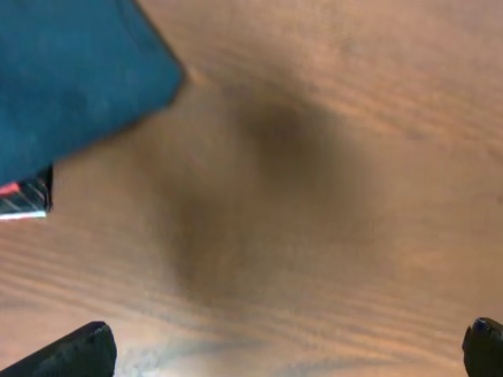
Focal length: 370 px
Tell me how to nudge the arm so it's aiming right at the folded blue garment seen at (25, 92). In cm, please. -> left by 13.9cm, up by 4.1cm
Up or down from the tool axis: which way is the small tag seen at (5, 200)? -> down
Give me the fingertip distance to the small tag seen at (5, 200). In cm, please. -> about 22.9cm
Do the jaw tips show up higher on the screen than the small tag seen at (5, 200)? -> no
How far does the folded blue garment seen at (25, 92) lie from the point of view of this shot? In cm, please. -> about 19.5cm
